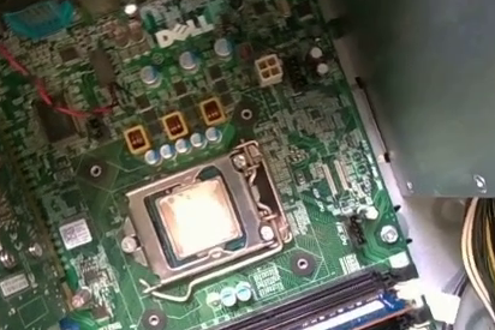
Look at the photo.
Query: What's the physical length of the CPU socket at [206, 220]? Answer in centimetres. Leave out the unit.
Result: 7.3
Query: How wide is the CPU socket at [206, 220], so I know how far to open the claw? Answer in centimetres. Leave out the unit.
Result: 5.1
